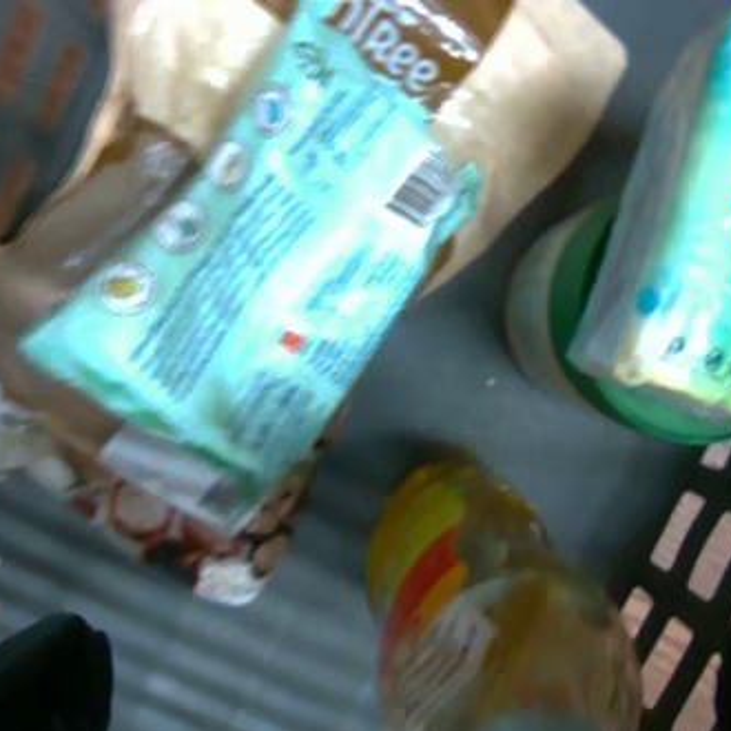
Q: To widen the gap between the bottle @ x=510, y=678 and the packet @ x=215, y=335 by nudging only the packet @ x=215, y=335, which side of the packet @ x=215, y=335 do you touch, left or right, in the camera's view?
A: Right
Q: After spinning the image a half circle, would the bottle @ x=510, y=678 lie left or right of centre?
A: Left
Q: If this were one lens of a stereo pair, which would show the smaller disparity between left and right images: the packet @ x=215, y=335 or the bottle @ x=510, y=678?
A: The packet
Q: If depth is the z coordinate along the optical axis, pointing away from the lens, is the depth of the bottle @ x=510, y=678 higher than that of the packet @ x=215, y=335?
A: No
